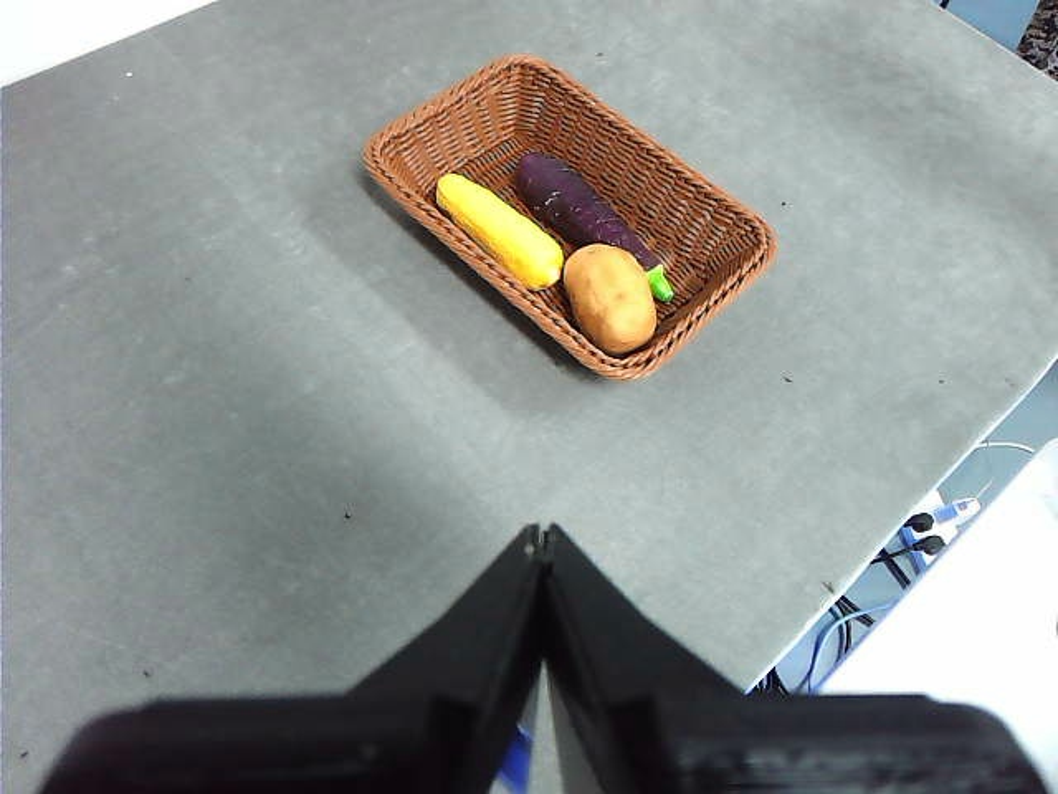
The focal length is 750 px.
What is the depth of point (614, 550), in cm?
51.1
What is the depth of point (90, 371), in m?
0.547
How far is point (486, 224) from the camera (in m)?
0.589
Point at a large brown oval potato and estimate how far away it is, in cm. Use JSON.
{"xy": [604, 280], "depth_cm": 55.8}
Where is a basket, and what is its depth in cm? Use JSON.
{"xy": [519, 106], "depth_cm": 66.9}
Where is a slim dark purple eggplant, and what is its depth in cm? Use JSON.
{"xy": [556, 194], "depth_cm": 62.8}
